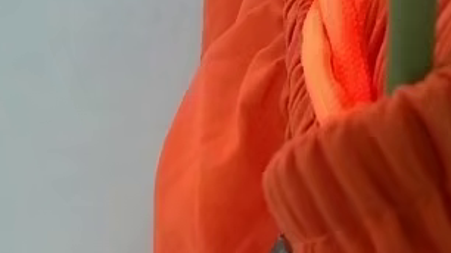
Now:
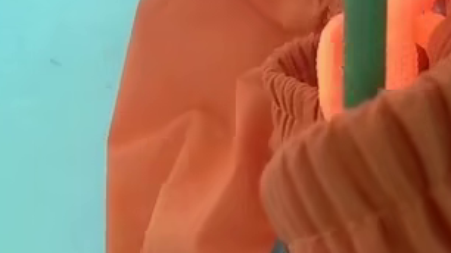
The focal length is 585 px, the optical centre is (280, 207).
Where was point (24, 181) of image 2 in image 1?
out of view
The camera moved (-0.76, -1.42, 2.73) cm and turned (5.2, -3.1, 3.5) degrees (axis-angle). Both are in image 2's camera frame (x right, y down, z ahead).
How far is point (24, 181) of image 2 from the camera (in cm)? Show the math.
In image 1: out of view, so can't triangulate
Depth by eye ≈ 25.5 cm
